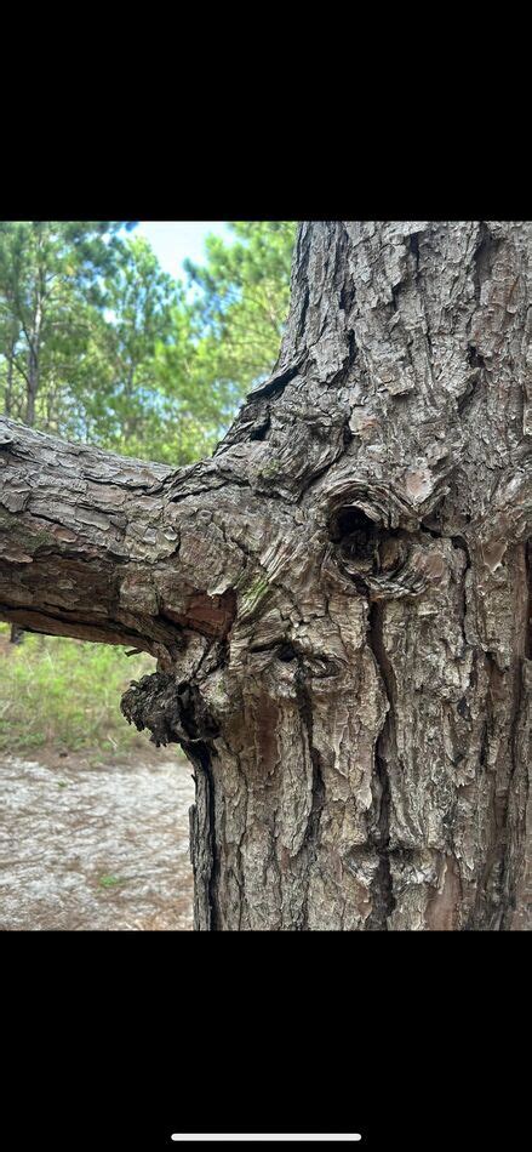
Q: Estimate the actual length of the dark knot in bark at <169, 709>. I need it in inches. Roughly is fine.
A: Probably 4 inches.
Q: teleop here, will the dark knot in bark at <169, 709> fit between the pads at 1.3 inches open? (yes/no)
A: no
